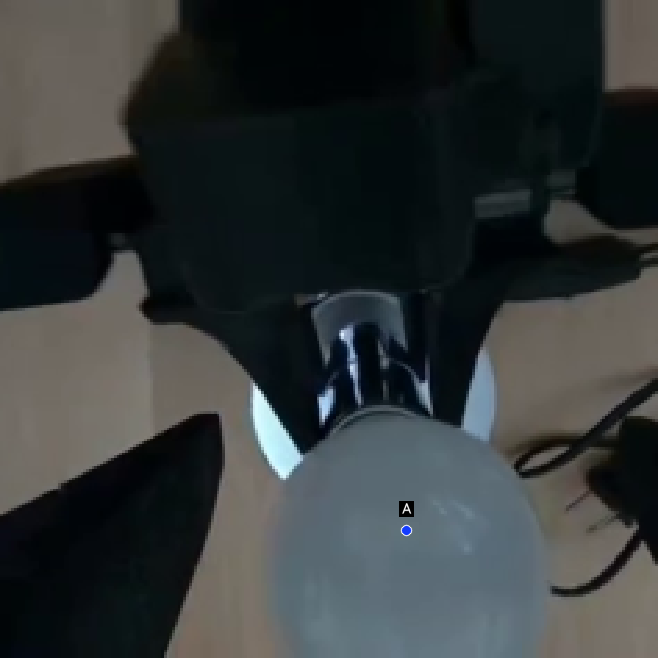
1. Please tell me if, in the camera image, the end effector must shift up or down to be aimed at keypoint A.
Down.
